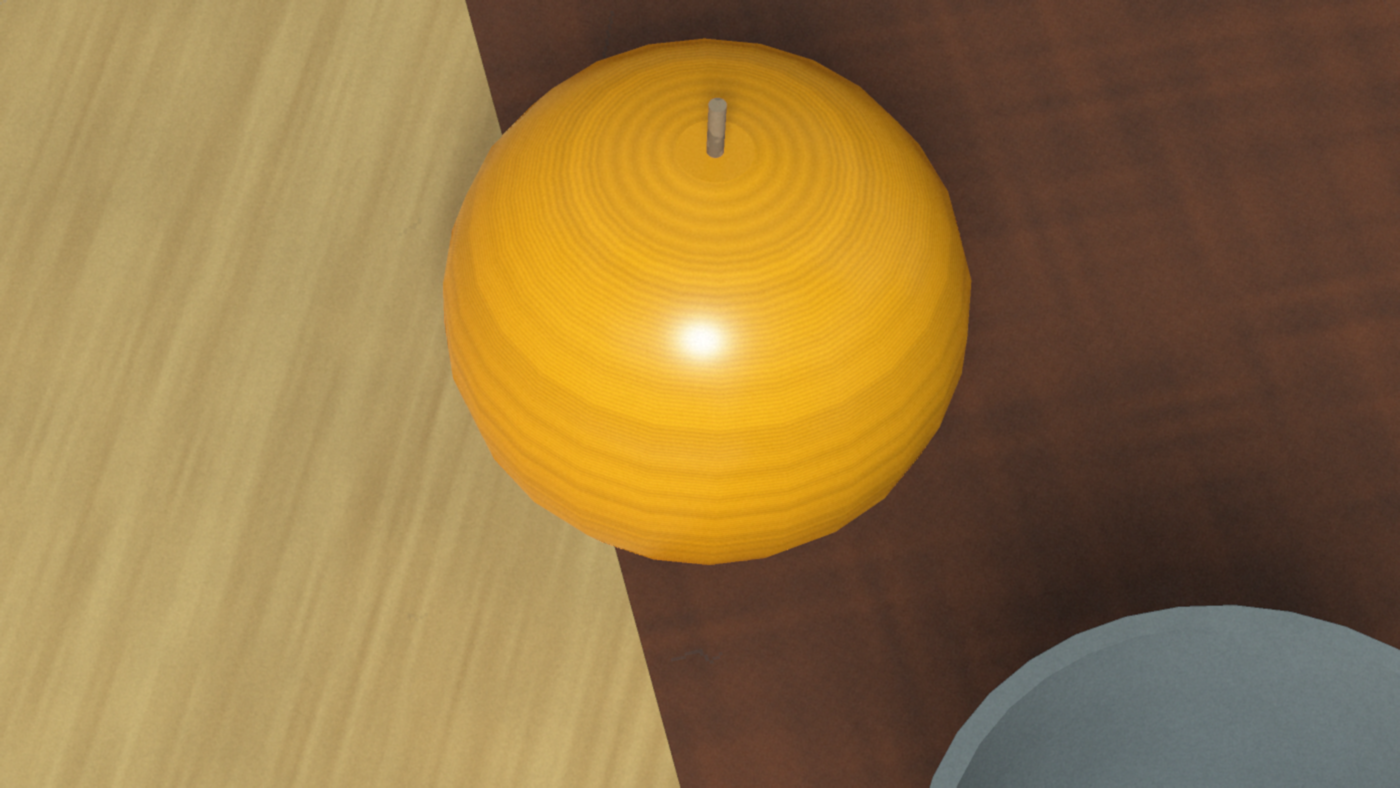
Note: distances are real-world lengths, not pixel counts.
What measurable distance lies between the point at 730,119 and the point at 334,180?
0.342 feet

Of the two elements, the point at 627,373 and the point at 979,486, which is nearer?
the point at 627,373

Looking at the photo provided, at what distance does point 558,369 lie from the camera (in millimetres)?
553

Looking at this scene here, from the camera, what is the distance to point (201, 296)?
62.6cm

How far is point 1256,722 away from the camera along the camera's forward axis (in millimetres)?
494

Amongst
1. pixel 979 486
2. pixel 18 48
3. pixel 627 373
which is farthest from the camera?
pixel 18 48

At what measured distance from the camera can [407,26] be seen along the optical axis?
0.659 metres

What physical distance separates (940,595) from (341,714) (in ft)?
0.302

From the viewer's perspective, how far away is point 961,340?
1.881 feet

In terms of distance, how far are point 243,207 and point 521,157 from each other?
86mm

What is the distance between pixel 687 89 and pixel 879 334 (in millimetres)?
45

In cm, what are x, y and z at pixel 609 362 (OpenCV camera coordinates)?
(-1.3, -0.4, 54.8)

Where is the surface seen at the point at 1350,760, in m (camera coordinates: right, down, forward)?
(0.081, 0.046, 0.492)

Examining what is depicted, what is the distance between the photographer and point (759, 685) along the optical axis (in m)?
0.588

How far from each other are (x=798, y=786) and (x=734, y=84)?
0.103 meters

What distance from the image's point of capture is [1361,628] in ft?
1.957

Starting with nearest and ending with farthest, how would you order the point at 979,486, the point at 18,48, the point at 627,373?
the point at 627,373
the point at 979,486
the point at 18,48

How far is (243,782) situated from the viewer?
576 millimetres

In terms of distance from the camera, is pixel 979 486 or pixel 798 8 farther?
pixel 798 8

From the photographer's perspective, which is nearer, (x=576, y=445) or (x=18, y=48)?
(x=576, y=445)

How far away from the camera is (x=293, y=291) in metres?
0.627

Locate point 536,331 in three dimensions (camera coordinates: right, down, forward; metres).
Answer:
(-0.023, -0.009, 0.554)

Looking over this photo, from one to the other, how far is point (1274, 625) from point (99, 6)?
0.865 feet
